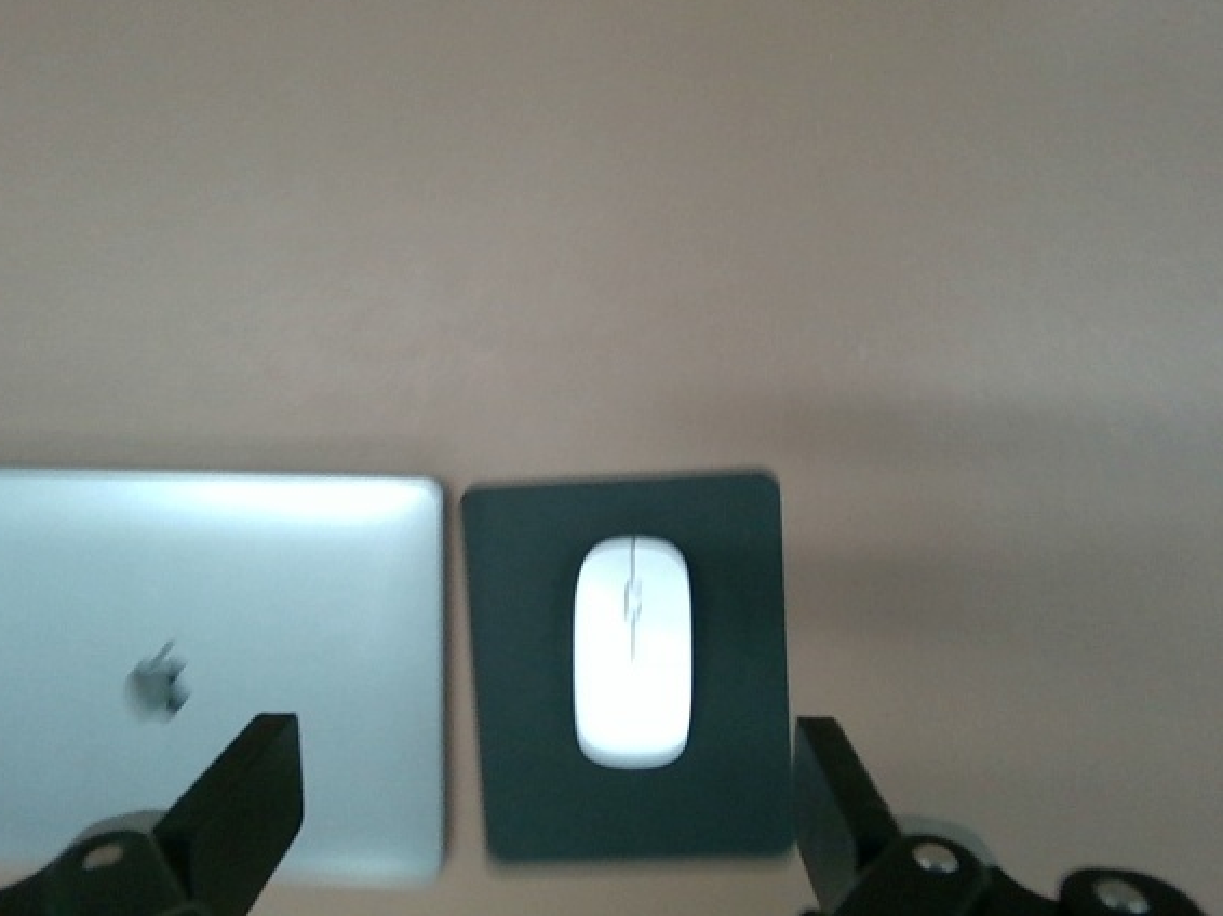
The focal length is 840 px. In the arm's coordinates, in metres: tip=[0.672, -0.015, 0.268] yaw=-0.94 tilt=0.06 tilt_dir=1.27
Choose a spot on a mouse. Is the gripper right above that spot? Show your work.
Mouse: at (632, 597)
Where the gripper would land: (599, 547)
Offset right in the picture ≈ 0.015 m
Offset up in the picture ≈ -0.025 m
Picture right, in the arm's axes = (cos(yaw), sin(yaw)) = (cos(-0.94), sin(-0.94)) = (0.590, -0.808)
Picture up, in the arm's axes = (-sin(yaw), cos(yaw)) = (0.808, 0.590)
Move = offset right × picture right + offset up × picture up = 0.015 × (0.590, -0.808) + (-0.025) × (0.808, 0.590) = (-0.011, -0.027) m
Goal = tip + move = (0.672, -0.015) + (-0.011, -0.027) = (0.661, -0.042) m
Length of the move = √((-0.011)² + (-0.027)²) = 0.029 m
Lined up (within 0.02 m)? 0.029 ≥ 0.02, so no
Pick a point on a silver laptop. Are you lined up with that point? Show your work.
Silver laptop: at (104, 618)
Where the gripper would land: (599, 547)
Offset right in the picture ≈ -0.259 m
Offset up in the picture ≈ -0.035 m
Picture right, in the arm's axes = (cos(yaw), sin(yaw)) = (cos(-0.94), sin(-0.94)) = (0.590, -0.808)
Picture up, in the arm's axes = (-sin(yaw), cos(yaw)) = (0.808, 0.590)
Move = offset right × picture right + offset up × picture up = -0.259 × (0.590, -0.808) + (-0.035) × (0.808, 0.590) = (-0.181, 0.189) m
Goal = tip + move = (0.672, -0.015) + (-0.181, 0.189) = (0.491, 0.174) m
Length of the move = √((-0.181)² + 0.189²) = 0.262 m
Lined up (within 0.02 m)? 0.262 ≥ 0.02, so no
